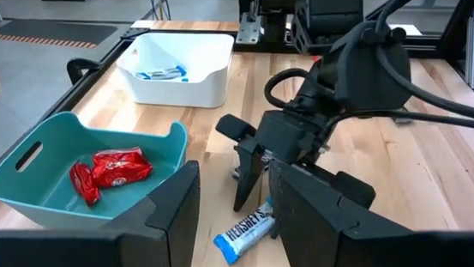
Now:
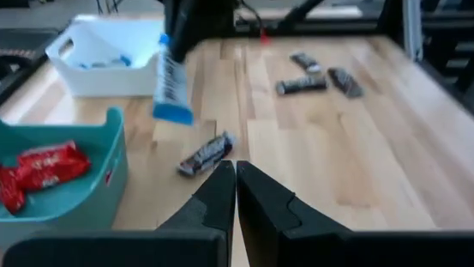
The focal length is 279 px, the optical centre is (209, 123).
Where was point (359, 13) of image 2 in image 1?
[416, 33]
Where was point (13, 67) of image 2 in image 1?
[83, 71]
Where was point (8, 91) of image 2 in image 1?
[80, 93]
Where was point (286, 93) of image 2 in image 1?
hidden
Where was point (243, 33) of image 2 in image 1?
[293, 48]
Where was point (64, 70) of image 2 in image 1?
[128, 78]
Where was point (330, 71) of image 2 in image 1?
hidden
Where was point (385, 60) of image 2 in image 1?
[440, 86]
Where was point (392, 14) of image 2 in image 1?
[453, 39]
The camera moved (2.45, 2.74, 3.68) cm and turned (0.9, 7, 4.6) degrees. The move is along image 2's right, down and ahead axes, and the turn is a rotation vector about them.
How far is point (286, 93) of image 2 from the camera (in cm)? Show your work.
Match in image 1: hidden, so can't triangulate
Depth ≈ 45.0 cm
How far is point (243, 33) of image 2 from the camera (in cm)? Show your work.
Match in image 1: (293, 48)
Lens distortion: small
Corrected for the turn = (293, 48) rotated by (-0.9, -7, -4.6) degrees = (251, 50)
Parallax in y = 50 − 33 = 17 px
Pixels from centre = 50 − 123 = -73 px
Depth = (focal length × move down − pixels from centre × move ahead) / parallax = (279 × 2.74 − (-73) × 3.68) / 17 = (764.46 − (-268.64)) / 17 = 1033.1 / 17 = 60.8 cm
